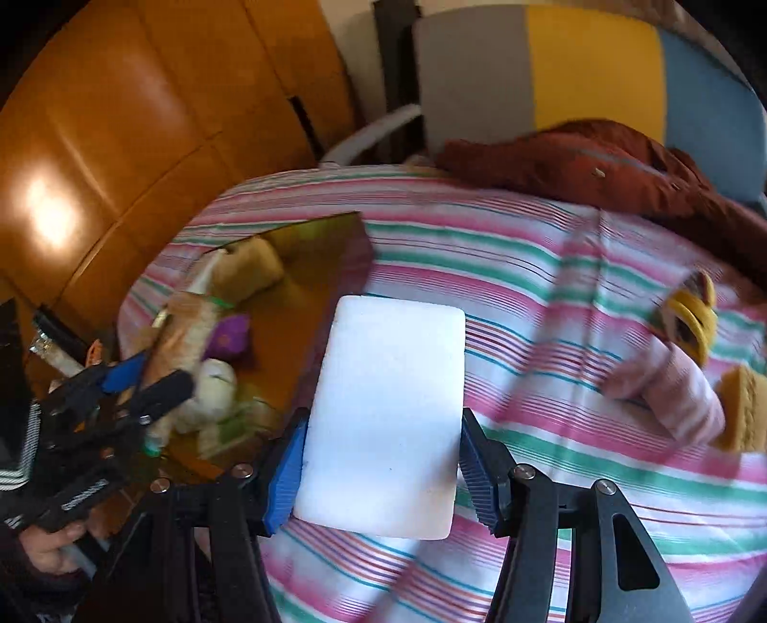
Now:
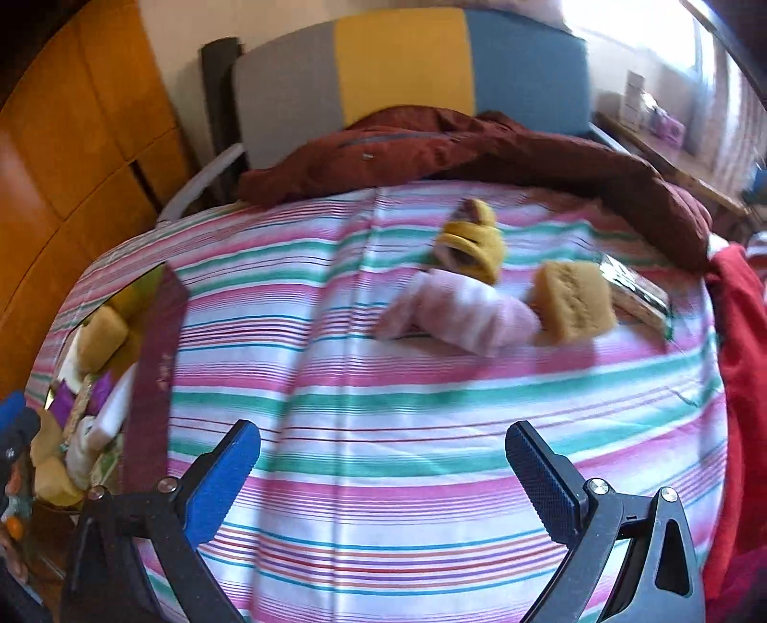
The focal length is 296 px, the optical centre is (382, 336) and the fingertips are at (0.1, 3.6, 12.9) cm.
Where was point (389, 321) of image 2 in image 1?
[622, 382]
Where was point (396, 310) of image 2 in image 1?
[634, 375]
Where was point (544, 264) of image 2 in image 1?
[738, 366]
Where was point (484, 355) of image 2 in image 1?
[683, 445]
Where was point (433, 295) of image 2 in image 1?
[671, 375]
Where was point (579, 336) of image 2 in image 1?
[740, 451]
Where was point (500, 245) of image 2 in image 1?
[713, 331]
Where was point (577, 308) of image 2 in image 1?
[749, 424]
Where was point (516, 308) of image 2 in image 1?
[716, 409]
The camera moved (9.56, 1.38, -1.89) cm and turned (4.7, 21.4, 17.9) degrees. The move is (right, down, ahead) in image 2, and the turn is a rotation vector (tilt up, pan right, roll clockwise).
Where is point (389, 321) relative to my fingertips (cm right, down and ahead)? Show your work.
In image 1: (622, 382)
Lens distortion: too large to triangulate
Estimated depth ≈ 21.4 cm
Right of the camera = (x - centre x) * depth / focal length = (389 - 382) * 21.4 / 296 = 0.5 cm
Down from the camera = (y - centre y) * depth / focal length = (321 - 336) * 21.4 / 296 = -1.1 cm
Offset = (right, down, depth) - fingertips = (0.5, -1.1, 21.4) - (0.1, 3.6, 12.9) = (0.4, -4.7, 8.5) cm
Between the fingers? no
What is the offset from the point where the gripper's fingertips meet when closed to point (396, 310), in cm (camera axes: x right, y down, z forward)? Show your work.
In image 1: (634, 375)
Lens distortion: too large to triangulate
Estimated depth ≈ 20.8 cm
Right of the camera = (x - centre x) * depth / focal length = (396 - 382) * 20.8 / 296 = 1.0 cm
Down from the camera = (y - centre y) * depth / focal length = (310 - 336) * 20.8 / 296 = -1.8 cm
Offset = (right, down, depth) - fingertips = (1.0, -1.8, 20.8) - (0.1, 3.6, 12.9) = (0.9, -5.4, 7.9) cm
Between the fingers? no
